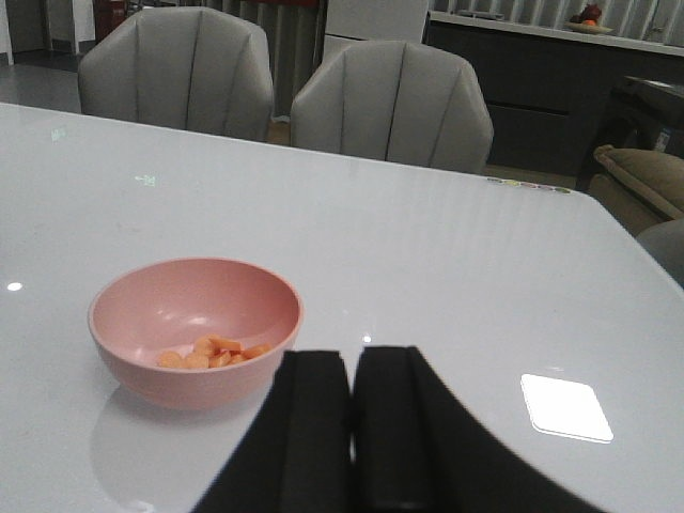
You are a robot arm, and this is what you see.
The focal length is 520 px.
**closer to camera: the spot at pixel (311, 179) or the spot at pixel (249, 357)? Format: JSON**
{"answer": "spot at pixel (249, 357)"}

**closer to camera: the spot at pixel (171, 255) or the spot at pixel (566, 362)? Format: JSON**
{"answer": "spot at pixel (566, 362)"}

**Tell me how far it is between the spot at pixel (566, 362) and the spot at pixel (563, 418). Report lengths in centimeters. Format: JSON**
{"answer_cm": 7.3}

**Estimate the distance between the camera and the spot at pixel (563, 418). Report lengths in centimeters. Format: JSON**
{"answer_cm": 38.0}

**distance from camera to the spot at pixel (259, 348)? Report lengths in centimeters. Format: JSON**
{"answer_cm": 37.6}

